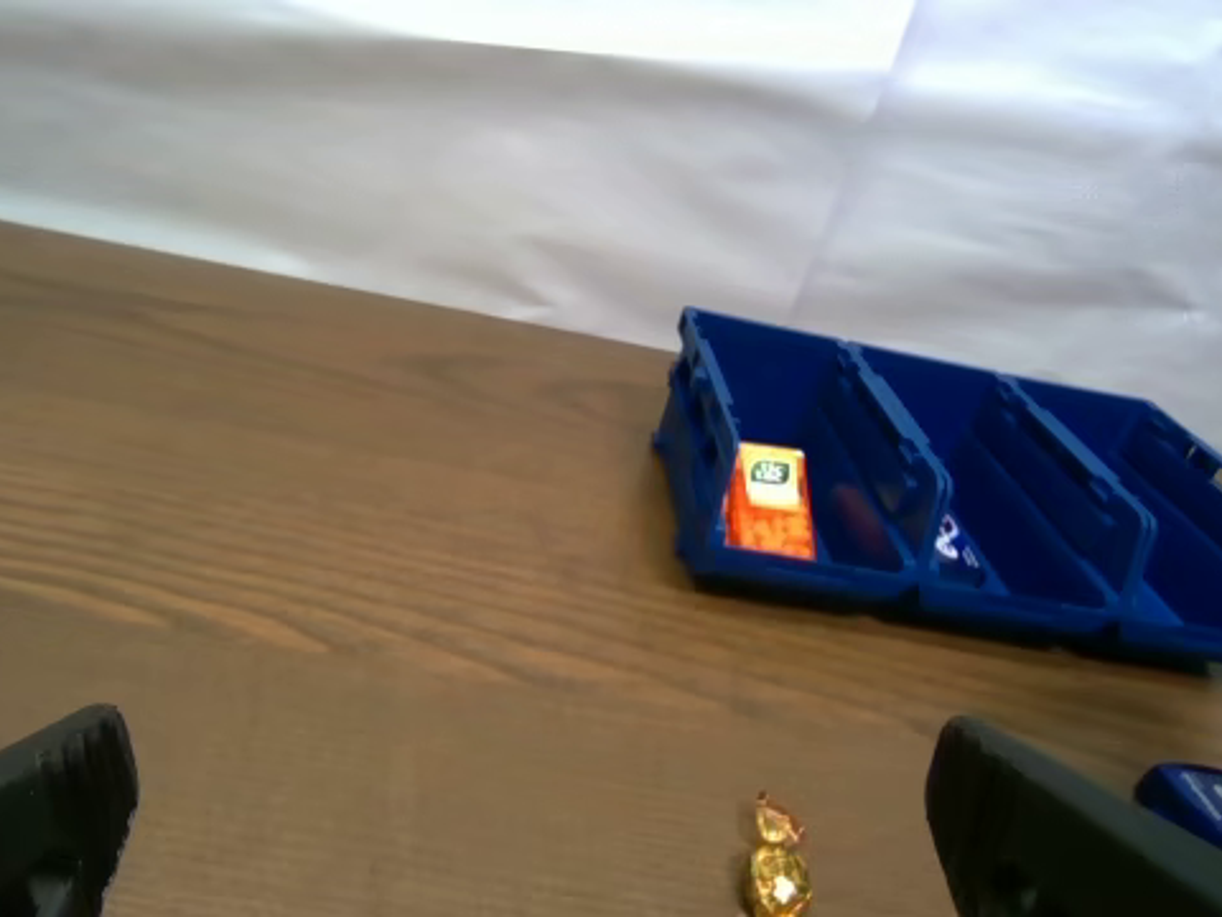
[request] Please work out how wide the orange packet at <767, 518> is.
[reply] 1.5 inches
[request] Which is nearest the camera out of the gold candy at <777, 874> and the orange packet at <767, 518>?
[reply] The gold candy
